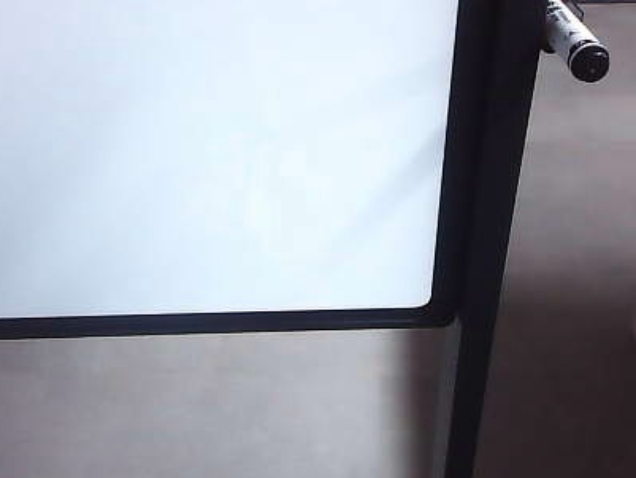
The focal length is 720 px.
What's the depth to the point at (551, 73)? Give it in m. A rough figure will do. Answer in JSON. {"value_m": 2.5}
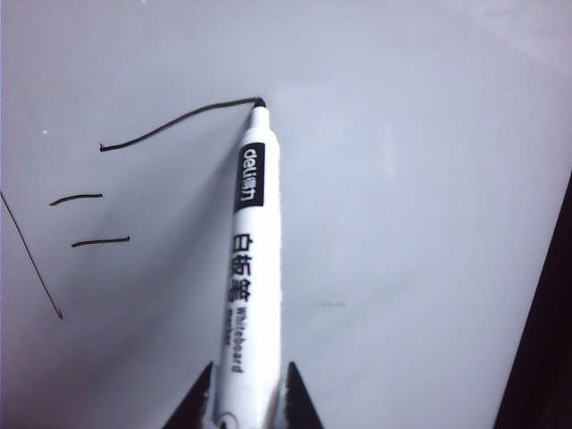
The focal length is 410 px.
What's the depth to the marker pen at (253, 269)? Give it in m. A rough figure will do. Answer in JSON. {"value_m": 0.1}
